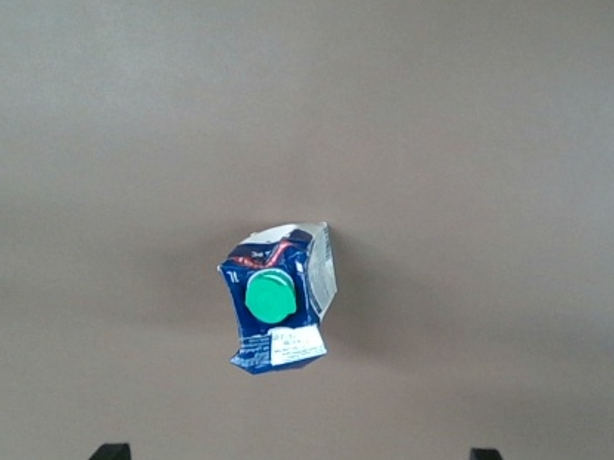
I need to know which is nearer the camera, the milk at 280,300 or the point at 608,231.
the milk at 280,300
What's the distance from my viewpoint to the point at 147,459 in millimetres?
approx. 599mm
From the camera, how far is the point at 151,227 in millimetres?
approx. 571mm
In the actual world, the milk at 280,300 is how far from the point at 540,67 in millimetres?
approx. 341mm
